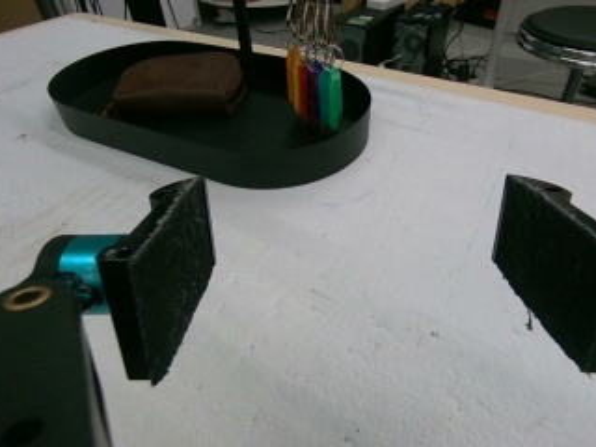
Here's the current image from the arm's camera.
Question: How much does the brown leather pouch measure along its longest side?
Answer: 10.7 cm

Question: How much distance separates the camera from the brown leather pouch?
Answer: 34.8 cm

